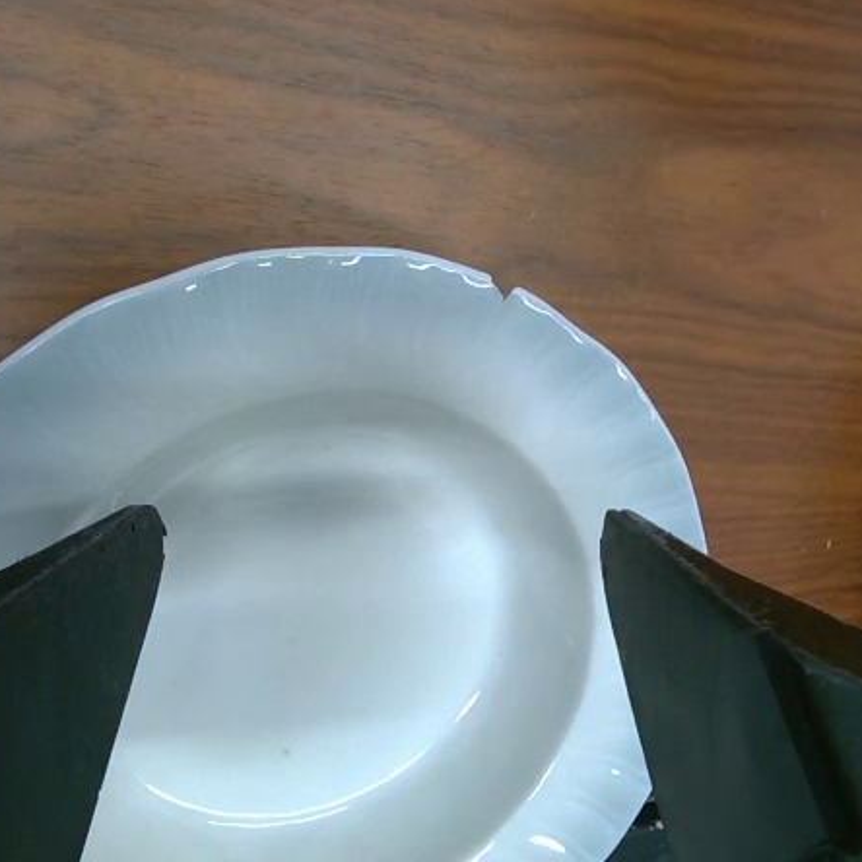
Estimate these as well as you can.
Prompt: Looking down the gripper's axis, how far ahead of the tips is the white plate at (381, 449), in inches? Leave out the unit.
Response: 1.7

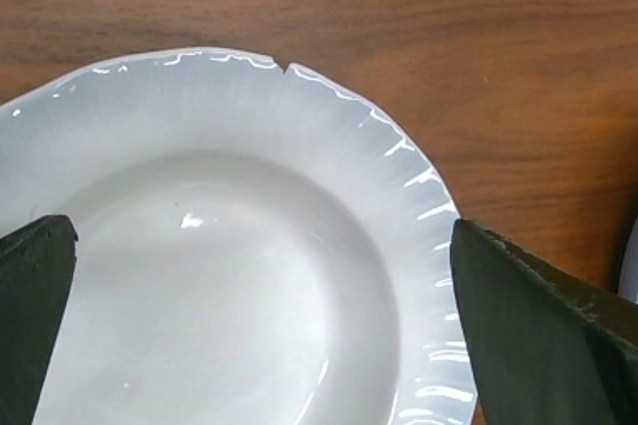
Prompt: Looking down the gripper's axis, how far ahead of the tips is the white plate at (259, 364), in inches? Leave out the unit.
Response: 0.5

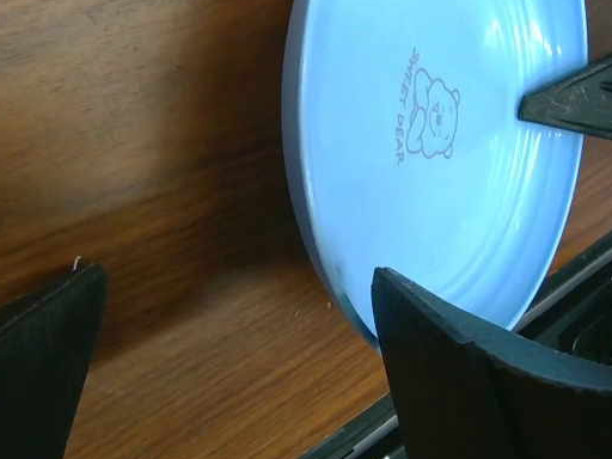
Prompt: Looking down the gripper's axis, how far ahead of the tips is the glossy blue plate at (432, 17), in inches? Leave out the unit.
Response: 4.2

